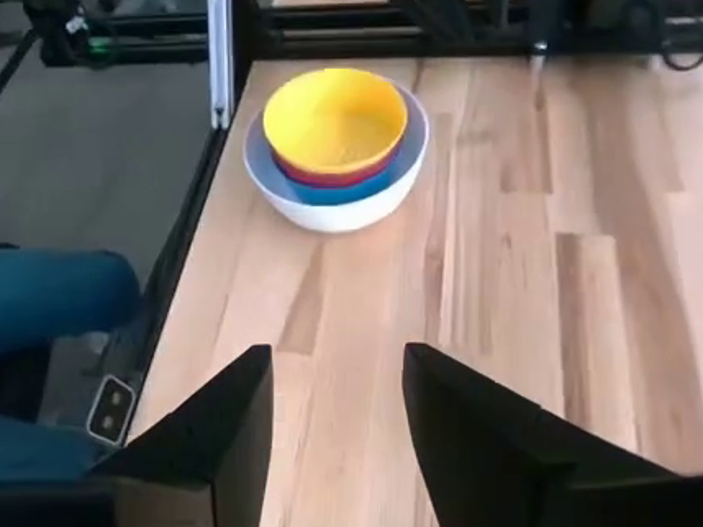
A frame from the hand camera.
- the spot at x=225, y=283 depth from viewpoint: 47.0 centimetres
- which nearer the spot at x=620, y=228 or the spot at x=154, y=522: the spot at x=154, y=522
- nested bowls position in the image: x=333, y=125
